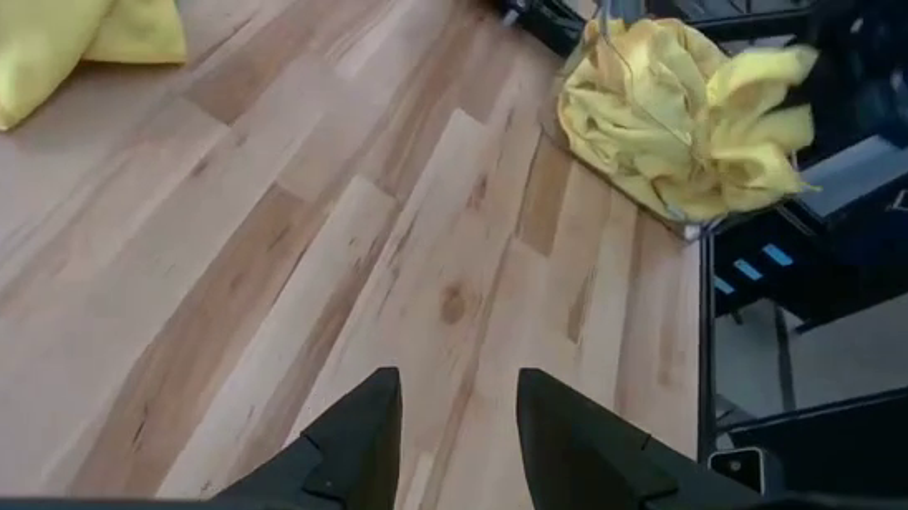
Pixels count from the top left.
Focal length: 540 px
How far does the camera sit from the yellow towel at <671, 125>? about 49.0 centimetres
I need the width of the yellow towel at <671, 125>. about 22.6 centimetres
